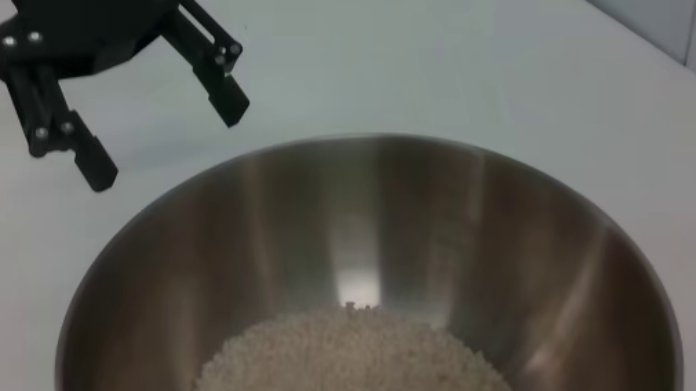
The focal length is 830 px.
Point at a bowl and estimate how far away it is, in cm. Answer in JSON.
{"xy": [449, 236], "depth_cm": 39.4}
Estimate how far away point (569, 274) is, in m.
0.349
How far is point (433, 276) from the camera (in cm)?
39.7
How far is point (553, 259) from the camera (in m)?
0.356
